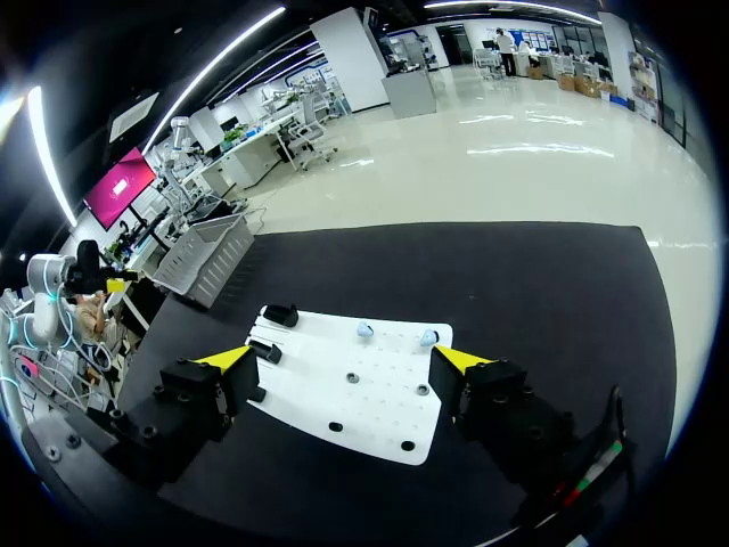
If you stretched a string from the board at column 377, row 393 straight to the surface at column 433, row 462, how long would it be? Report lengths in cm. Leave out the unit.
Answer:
9.9
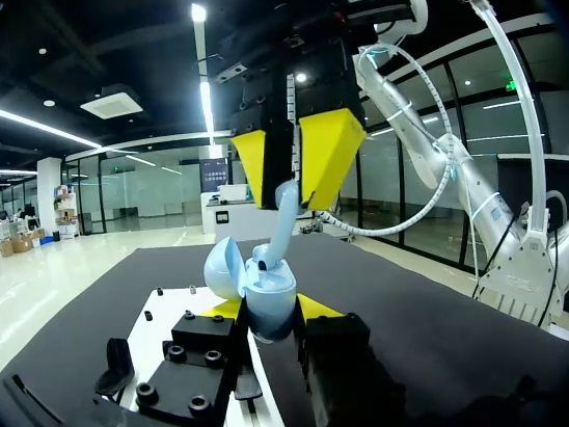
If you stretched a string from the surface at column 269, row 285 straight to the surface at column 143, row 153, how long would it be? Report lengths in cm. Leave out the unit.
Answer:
525.1
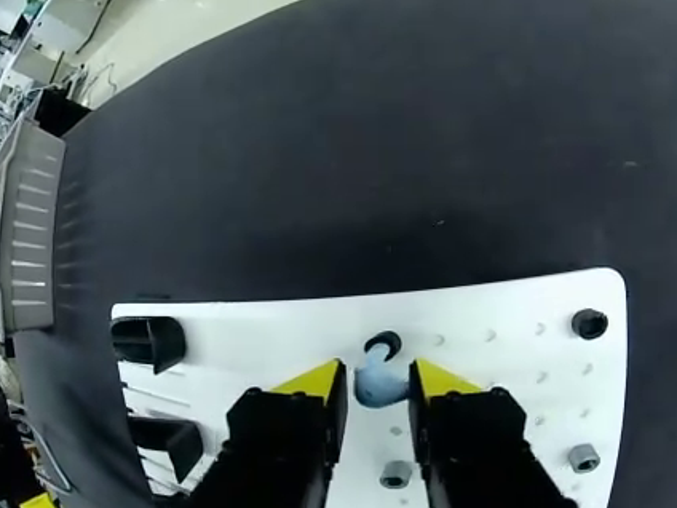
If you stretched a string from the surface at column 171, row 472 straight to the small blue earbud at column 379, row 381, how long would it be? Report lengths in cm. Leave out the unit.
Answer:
19.8
